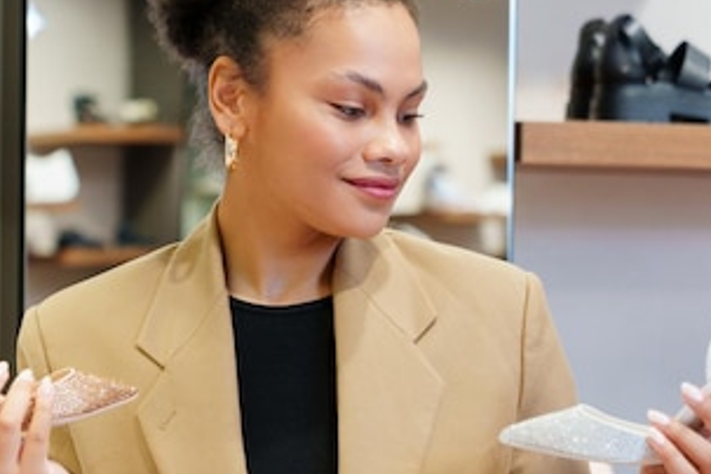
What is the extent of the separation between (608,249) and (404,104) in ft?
4.75

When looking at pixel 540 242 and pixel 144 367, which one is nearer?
pixel 144 367

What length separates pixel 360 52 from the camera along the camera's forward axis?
154cm

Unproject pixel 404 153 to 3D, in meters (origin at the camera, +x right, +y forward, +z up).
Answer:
(0.04, 1.52, 0.08)

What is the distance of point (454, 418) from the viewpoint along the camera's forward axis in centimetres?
159

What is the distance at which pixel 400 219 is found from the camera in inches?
106

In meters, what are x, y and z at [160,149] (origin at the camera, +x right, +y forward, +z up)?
(-0.30, 2.52, 0.14)

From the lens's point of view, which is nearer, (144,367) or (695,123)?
(144,367)

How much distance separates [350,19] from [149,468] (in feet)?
1.52

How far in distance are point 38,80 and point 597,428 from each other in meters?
1.31

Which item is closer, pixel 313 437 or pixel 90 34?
pixel 313 437

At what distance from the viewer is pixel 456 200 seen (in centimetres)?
270

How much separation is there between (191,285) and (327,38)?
0.28 metres

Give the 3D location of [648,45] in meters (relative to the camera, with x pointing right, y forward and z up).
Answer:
(0.47, 2.73, 0.31)

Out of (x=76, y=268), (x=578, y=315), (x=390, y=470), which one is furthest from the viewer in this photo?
(x=578, y=315)

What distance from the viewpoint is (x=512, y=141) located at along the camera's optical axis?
271cm

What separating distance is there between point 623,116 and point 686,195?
37 cm

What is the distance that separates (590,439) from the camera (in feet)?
4.60

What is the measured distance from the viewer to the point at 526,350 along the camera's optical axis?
1.63 m

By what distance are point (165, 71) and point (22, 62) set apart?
218 millimetres

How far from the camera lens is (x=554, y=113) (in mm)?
2907

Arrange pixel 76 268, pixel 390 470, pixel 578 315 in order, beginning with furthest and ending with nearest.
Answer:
pixel 578 315 > pixel 76 268 > pixel 390 470

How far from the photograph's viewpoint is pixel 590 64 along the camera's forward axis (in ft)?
8.90
